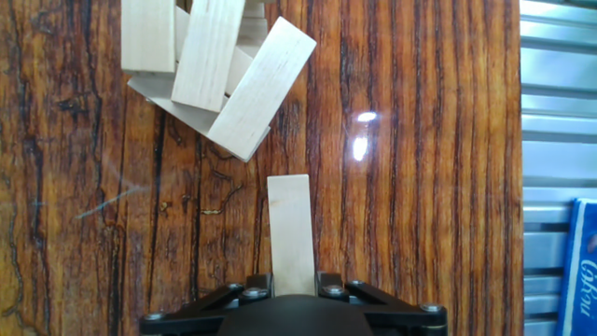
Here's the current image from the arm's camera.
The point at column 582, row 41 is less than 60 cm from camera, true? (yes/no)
Yes.
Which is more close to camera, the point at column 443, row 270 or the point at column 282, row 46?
point at column 282, row 46
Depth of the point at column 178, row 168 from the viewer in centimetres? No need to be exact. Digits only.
30
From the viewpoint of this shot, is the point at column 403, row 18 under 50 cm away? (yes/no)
Yes.
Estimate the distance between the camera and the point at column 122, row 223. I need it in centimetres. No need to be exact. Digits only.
30
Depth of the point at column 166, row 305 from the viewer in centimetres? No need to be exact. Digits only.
30
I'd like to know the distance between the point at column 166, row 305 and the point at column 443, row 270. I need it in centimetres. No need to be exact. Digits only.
22
